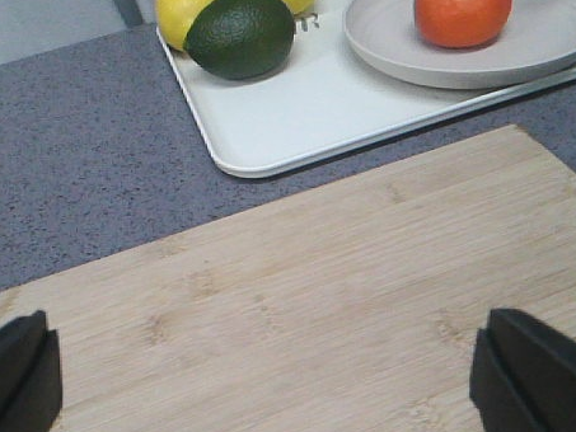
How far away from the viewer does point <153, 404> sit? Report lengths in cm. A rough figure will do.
28 centimetres
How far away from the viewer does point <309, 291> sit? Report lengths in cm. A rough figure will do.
32 centimetres
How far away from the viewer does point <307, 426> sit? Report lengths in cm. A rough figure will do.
27 centimetres
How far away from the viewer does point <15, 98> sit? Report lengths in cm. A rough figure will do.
51 centimetres
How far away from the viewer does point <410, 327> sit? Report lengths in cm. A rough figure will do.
30 centimetres
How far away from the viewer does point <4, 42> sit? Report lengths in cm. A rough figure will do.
55 centimetres
